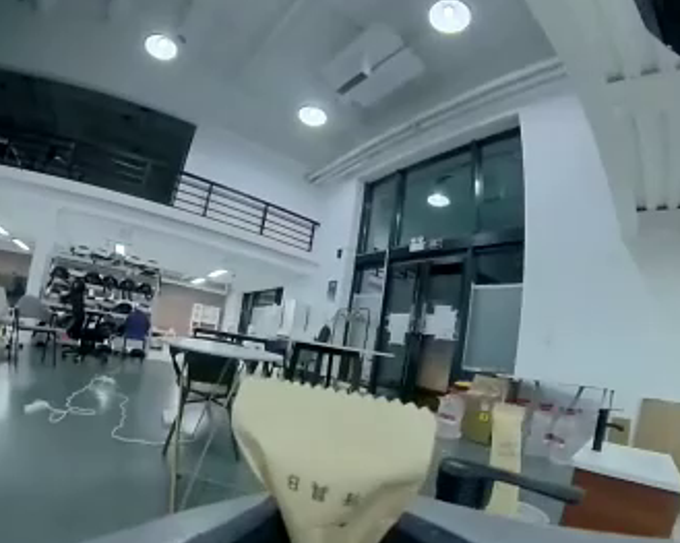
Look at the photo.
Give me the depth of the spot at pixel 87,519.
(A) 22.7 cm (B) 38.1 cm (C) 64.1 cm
C
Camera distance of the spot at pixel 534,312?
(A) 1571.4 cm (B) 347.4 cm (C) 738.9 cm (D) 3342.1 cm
B
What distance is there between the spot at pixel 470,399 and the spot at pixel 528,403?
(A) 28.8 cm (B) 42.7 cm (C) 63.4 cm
C
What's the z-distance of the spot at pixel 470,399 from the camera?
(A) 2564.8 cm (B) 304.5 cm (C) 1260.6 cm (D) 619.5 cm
B
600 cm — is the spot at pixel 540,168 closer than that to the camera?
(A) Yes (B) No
A
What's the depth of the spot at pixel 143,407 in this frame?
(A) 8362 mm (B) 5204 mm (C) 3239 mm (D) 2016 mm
D
